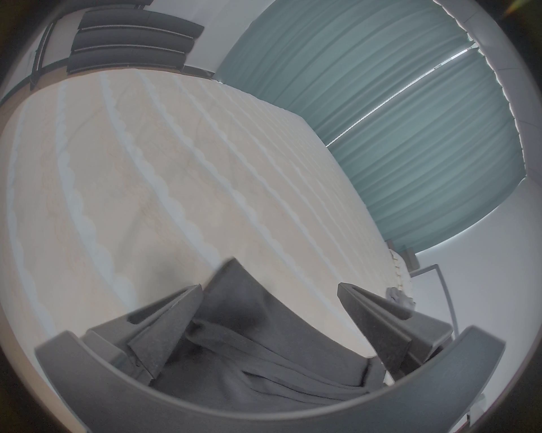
Q1. How far from the camera would you say point x=224, y=239 is (centimeters)? No need to be exact. Number only.
A1. 16

Q2. How much distance separates the camera from point x=251, y=307 (centimeters)? No need to be exact. Number only.
A2. 13

Q3. Looking at this photo, what's the depth of point x=209, y=173 (centimeters)? No need to be exact. Number only.
A3. 18

Q4. how far away is point x=304, y=209 from the camera in this shot
I need it in centimeters. No need to be exact. Number only.
A4. 31

Q5. Checking: how far is point x=180, y=256 from my camera right now (centimeters)? No need to be exact. Number only.
A5. 12

Q6. Of point x=325, y=156 and point x=275, y=112, which one is farther from the camera?
A6. point x=325, y=156

Q7. Distance of point x=224, y=239 relative to point x=304, y=209 (centimeters)? No need to be exact. Number only.
A7. 20

